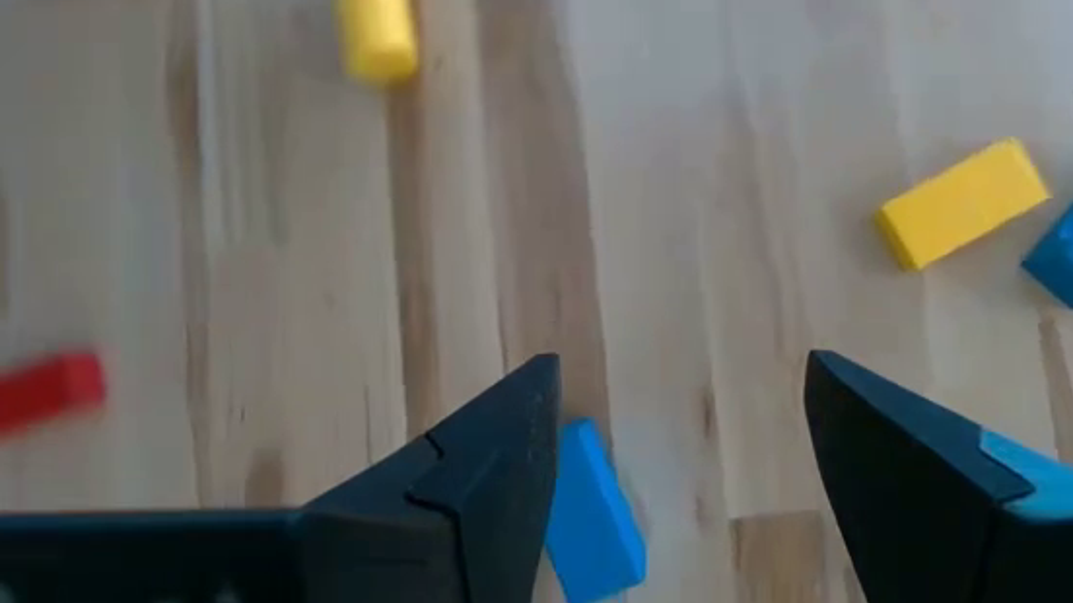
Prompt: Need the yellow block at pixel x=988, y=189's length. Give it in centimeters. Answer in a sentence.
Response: Taking its longest dimension, the yellow block at pixel x=988, y=189 measures about 6.4 cm.

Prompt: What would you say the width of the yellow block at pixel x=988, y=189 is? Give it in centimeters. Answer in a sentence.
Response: The true width of the yellow block at pixel x=988, y=189 is 2.9 cm.

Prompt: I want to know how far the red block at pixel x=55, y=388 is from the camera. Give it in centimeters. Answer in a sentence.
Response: The red block at pixel x=55, y=388 is at a depth of 26.8 cm.

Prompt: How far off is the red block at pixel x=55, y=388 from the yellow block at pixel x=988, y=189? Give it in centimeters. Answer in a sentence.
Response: The distance from the yellow block at pixel x=988, y=189 to the red block at pixel x=55, y=388 is 39.9 cm.

